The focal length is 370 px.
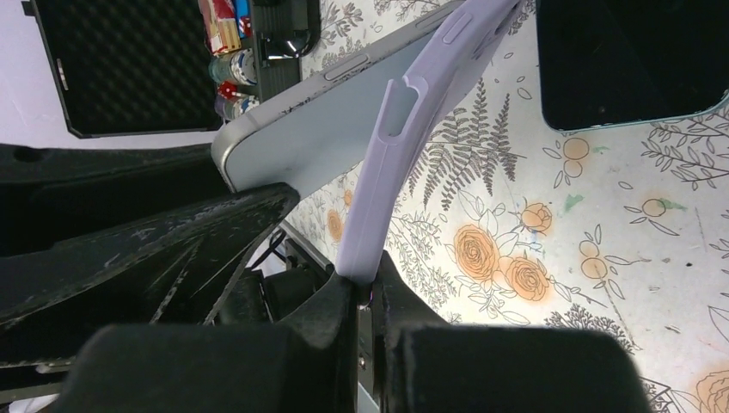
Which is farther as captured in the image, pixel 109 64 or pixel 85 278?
pixel 109 64

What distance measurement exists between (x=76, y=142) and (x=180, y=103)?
0.560 feet

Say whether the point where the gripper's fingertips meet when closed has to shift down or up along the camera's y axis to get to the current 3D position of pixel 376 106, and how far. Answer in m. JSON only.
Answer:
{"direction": "up", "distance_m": 0.057}

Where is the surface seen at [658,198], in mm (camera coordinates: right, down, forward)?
(124, -5, 156)

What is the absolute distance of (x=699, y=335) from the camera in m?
0.15

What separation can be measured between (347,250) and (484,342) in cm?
7.5

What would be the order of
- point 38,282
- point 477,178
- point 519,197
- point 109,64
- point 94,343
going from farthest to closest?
point 109,64 > point 477,178 > point 519,197 > point 38,282 > point 94,343

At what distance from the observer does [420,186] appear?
0.29 m

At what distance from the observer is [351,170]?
0.38 m

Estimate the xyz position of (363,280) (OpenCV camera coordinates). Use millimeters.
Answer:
(-1, 20, 107)

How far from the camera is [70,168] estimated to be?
124 mm

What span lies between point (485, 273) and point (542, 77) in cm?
12.8

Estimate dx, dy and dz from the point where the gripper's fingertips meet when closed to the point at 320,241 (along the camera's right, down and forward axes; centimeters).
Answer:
(-6.2, 2.2, 33.7)

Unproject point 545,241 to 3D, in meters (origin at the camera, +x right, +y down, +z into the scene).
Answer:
(0.099, 0.017, 0.206)

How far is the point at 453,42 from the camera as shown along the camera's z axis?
117 millimetres

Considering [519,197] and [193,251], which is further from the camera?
[519,197]

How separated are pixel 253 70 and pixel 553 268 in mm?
367

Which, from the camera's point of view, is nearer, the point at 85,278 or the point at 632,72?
the point at 85,278

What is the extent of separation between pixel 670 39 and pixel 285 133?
146 millimetres

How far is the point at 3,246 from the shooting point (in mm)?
122

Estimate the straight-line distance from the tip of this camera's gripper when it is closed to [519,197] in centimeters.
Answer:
11.4

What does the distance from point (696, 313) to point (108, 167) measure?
23.5cm

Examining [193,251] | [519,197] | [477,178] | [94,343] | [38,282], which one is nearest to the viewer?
[94,343]

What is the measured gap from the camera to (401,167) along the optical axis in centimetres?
10.9

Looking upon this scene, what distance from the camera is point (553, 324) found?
212mm

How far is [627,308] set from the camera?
0.18 m

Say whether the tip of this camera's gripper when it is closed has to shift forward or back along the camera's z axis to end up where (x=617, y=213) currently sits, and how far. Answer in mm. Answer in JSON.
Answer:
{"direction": "forward", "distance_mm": 22}
